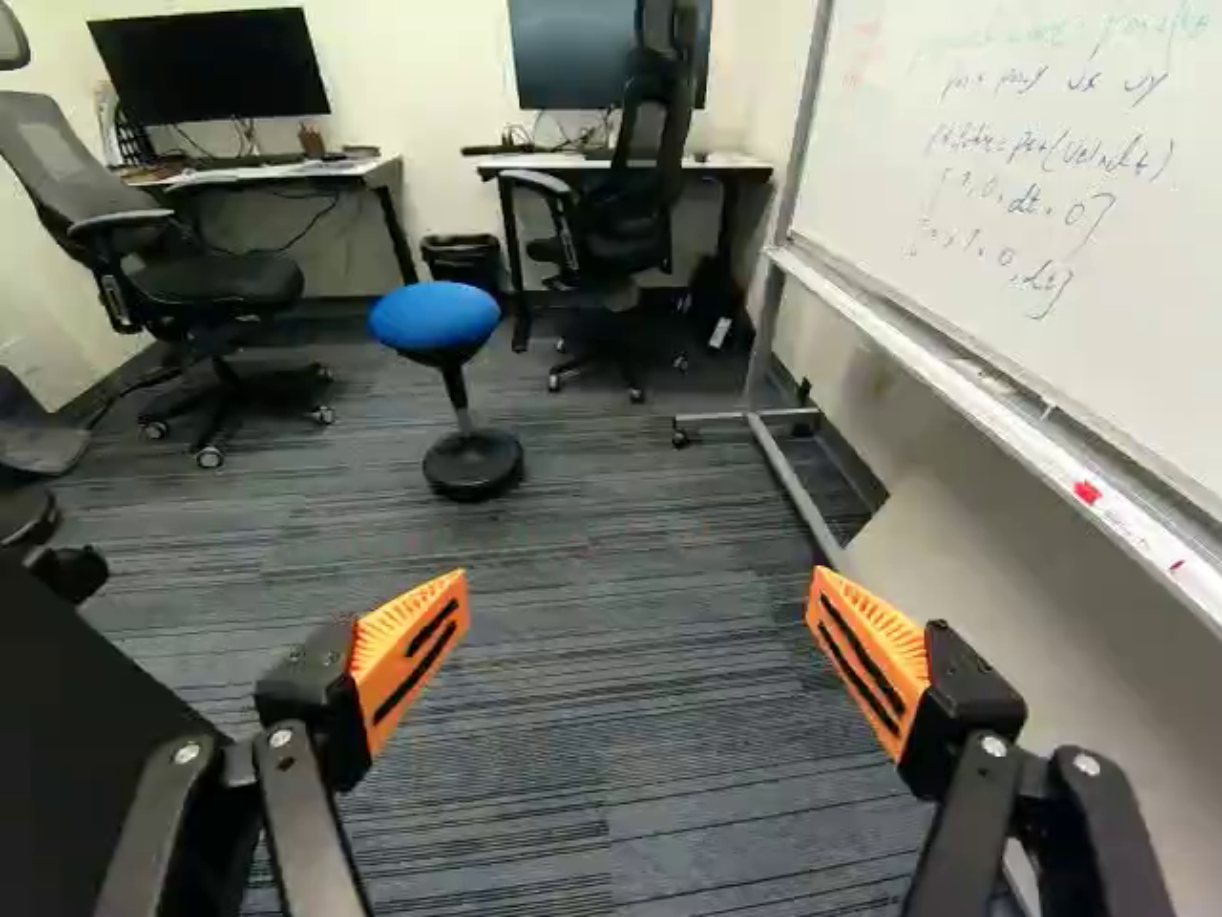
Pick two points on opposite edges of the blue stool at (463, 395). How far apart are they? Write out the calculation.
True size ≈ 61.9 cm
Endpoints: (421, 282), (499, 492)
Apparent size = √((499 − 421)² + (492 − 282)²) = 224 px
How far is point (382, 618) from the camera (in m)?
0.143
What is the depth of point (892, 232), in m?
0.857
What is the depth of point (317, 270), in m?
2.453
